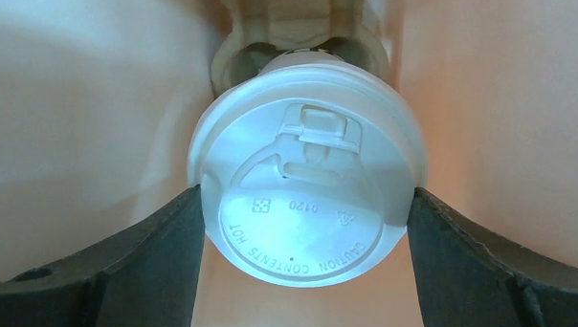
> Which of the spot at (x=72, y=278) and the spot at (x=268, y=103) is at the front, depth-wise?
spot at (x=72, y=278)
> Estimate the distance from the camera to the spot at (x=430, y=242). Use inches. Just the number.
4.7
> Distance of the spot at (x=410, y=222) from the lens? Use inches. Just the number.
5.5
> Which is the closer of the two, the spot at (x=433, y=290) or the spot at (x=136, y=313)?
spot at (x=136, y=313)
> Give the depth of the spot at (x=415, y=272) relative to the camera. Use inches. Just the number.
5.3
